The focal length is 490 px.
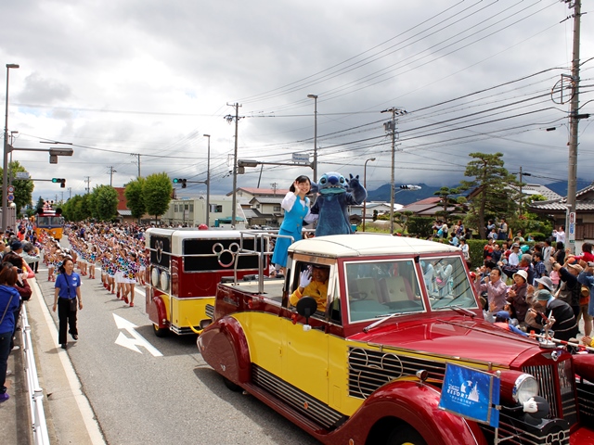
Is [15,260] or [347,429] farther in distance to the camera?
[15,260]

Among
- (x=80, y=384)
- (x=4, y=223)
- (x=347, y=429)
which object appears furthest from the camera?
(x=4, y=223)

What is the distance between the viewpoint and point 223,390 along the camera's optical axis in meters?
6.96

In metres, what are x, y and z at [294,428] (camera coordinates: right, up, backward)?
(-0.03, -2.39, -5.69)

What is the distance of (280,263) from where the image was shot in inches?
295

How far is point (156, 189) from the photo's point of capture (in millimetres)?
66000

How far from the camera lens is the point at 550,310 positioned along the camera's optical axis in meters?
6.96

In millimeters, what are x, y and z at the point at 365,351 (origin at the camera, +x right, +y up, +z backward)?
(587, -1115, -4223)

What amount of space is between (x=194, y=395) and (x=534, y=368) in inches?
185

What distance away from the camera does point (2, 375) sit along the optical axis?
6.22 m

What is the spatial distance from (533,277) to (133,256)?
40.9 ft

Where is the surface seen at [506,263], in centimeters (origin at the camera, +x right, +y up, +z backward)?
(651, -129, -1527)

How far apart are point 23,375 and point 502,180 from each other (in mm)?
28762

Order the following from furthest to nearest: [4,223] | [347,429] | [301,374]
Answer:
[4,223]
[301,374]
[347,429]

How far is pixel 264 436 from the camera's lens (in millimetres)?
5461

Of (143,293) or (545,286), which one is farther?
(143,293)

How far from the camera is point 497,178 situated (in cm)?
3020

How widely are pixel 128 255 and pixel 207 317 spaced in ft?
26.3

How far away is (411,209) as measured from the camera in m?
61.7

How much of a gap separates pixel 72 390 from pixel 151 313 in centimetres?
337

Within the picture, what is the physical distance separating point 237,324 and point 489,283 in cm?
530

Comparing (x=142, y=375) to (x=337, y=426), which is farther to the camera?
(x=142, y=375)

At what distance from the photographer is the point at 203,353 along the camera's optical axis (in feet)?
24.1
